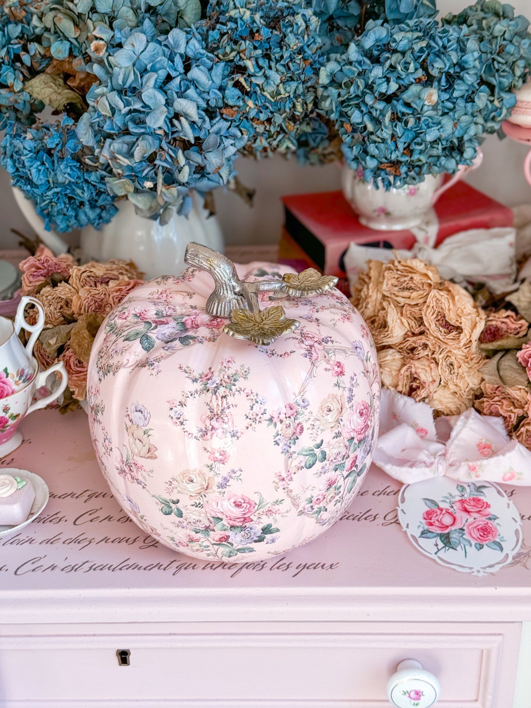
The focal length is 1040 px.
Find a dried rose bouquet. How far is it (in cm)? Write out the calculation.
Location: (74, 308)
Edge pixels: (64, 406), (79, 265)
Span in the image = sqrt((79 - 64)^2 + (406 - 265)^2) = 142 px
Real span: about 12.7 cm
Distance = focal length * real span / span in the image = 1040 * 12.7 / 142 = 93.0 cm
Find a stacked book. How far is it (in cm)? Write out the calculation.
Location: (343, 226)
Edge pixels: (281, 239), (510, 209)
Span in the image = sqrt((510 - 281)^2 + (239 - 209)^2) = 231 px
Real span: about 24.4 cm
Distance = focal length * real span / span in the image = 1040 * 24.4 / 231 = 109.9 cm
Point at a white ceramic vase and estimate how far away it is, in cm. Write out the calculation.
Location: (136, 236)
Edge pixels: (29, 225), (222, 242)
Span in the image = sqrt((222 - 29)^2 + (242 - 225)^2) = 194 px
Real span: about 19.0 cm
Distance = focal length * real span / span in the image = 1040 * 19.0 / 194 = 101.9 cm
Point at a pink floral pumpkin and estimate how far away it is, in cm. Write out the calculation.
Location: (232, 418)
Edge pixels: (88, 380), (370, 452)
Span in the image = sqrt((370 - 88)^2 + (452 - 380)^2) = 291 px
Real span: about 21.8 cm
Distance = focal length * real span / span in the image = 1040 * 21.8 / 291 = 77.9 cm
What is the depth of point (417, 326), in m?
0.918
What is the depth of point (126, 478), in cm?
79.4
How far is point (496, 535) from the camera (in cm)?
84.7
